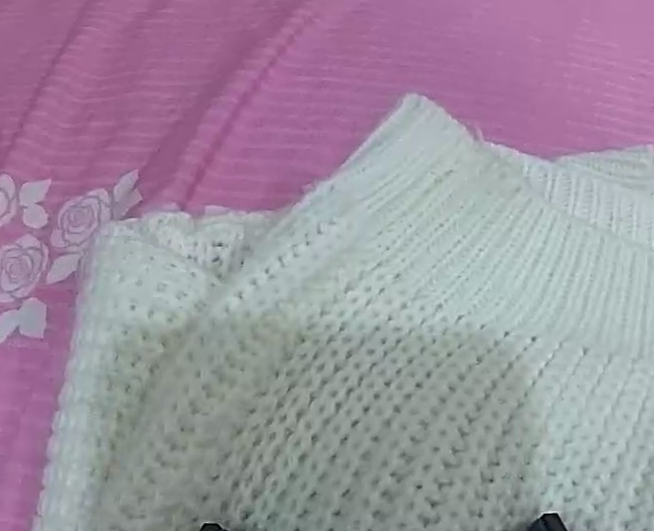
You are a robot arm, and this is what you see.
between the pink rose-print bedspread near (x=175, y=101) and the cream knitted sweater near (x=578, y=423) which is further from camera That's the pink rose-print bedspread.
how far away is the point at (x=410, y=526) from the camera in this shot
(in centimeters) Depth: 10.4 cm.
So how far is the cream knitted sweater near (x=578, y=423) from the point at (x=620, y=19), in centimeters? Straight line: 18.5 cm.
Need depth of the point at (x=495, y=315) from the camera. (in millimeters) I'd estimate 132 mm.
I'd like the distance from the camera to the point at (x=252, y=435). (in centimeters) 11.8 cm.
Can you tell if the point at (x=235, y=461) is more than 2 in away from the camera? Yes.
